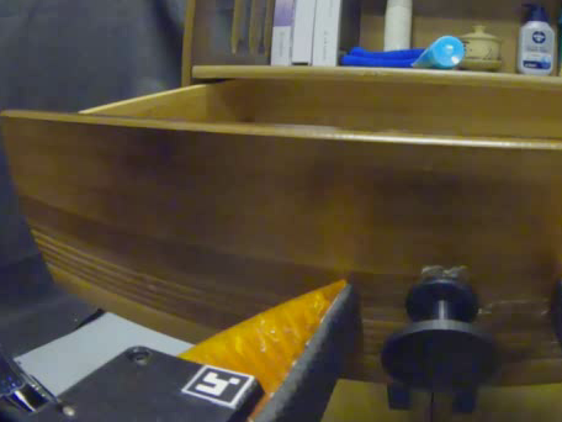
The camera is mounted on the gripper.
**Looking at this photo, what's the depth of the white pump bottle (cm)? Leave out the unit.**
53.0

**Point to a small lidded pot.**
(480, 48)

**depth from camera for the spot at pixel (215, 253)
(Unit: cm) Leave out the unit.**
17.4

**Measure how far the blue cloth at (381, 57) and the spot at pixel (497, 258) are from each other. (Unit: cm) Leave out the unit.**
45.4

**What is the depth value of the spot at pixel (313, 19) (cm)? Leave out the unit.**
49.8

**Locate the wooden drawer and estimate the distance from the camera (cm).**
(440, 212), 12.6 cm

